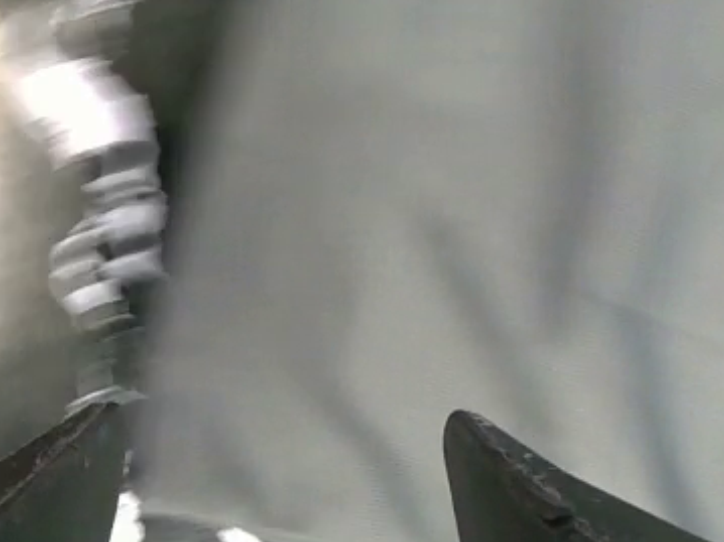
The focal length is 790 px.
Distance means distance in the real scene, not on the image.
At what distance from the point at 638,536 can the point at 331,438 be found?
5.08 inches

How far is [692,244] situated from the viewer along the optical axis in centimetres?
22.2

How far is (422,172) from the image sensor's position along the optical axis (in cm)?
19.7

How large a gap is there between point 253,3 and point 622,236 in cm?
11.2

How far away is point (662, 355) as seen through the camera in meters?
0.230

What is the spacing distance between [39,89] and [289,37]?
5.6 cm

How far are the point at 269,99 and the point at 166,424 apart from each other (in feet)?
0.280

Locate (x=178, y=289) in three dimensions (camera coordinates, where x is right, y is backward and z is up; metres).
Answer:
(-0.045, -0.189, -0.004)

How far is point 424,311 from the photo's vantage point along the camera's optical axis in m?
0.207

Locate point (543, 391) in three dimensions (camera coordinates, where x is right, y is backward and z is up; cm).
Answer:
(5.0, -22.3, -3.4)

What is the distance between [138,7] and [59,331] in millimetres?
77

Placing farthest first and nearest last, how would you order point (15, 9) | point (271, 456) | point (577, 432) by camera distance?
point (577, 432) > point (271, 456) > point (15, 9)

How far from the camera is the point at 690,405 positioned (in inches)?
9.35

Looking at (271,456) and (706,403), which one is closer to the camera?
(271,456)

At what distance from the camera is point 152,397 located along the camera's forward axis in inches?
7.69

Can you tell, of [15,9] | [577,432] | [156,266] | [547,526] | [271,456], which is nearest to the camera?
[547,526]

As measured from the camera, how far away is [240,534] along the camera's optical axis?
0.213 meters

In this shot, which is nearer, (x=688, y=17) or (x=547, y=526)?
(x=547, y=526)

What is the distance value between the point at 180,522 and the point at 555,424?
0.359ft

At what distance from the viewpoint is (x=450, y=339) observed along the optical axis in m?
0.212

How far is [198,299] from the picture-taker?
0.191 meters

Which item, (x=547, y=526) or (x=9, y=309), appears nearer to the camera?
(x=547, y=526)

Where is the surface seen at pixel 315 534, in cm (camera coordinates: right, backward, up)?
(-1.3, -21.9, -7.5)
